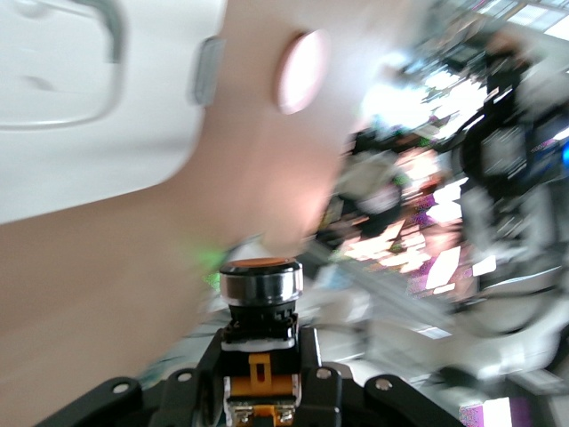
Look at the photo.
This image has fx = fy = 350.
| the box seen at 80,133 camera distance | 26.6 cm. |
| pixel 239,28 camera distance | 56.3 cm. |
| the switch seen at 260,283 camera distance | 14.1 cm. |
| pixel 520,326 camera distance | 47.5 cm. |
